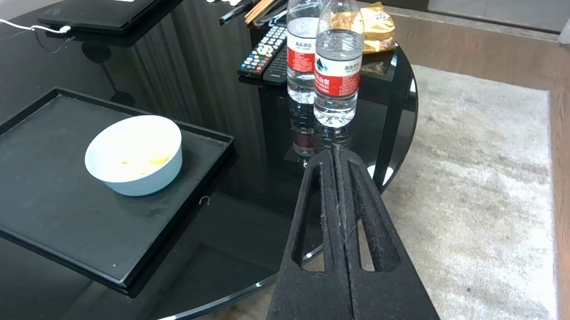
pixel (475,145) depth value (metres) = 1.137
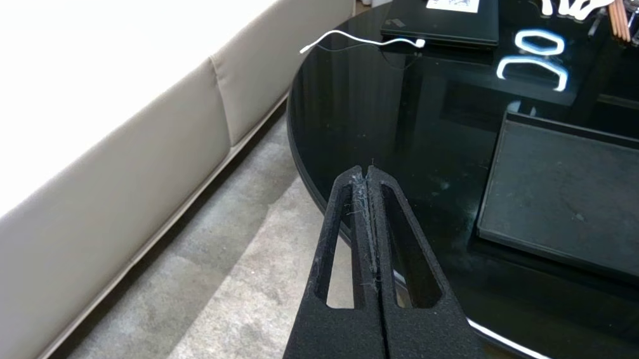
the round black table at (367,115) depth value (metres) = 0.660
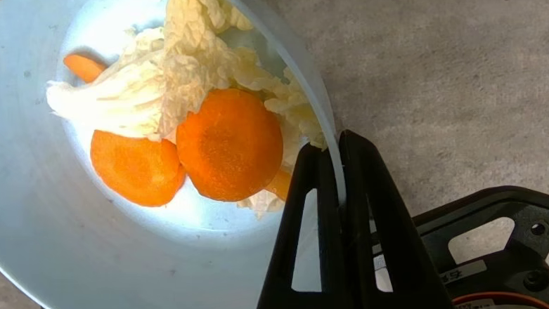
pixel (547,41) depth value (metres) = 0.641
